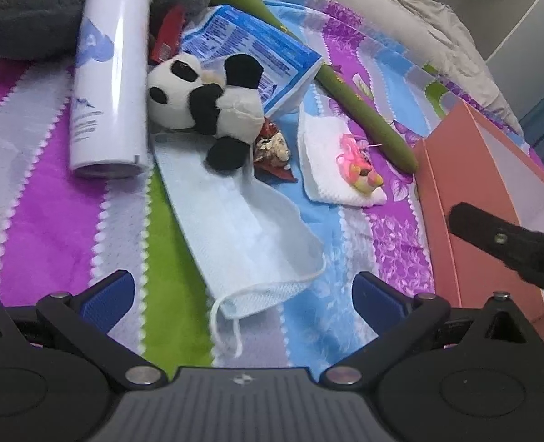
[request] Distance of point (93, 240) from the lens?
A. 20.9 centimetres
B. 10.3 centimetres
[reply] A.
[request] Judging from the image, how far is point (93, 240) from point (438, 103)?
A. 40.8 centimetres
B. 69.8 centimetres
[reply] B.
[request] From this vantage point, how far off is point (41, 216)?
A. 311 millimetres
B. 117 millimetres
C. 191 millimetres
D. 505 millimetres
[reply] C.
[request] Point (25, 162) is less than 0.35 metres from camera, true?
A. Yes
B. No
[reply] A.
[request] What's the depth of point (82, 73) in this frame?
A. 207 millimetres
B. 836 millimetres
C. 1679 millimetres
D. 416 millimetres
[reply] A.
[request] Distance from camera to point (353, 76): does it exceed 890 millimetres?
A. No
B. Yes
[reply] A.
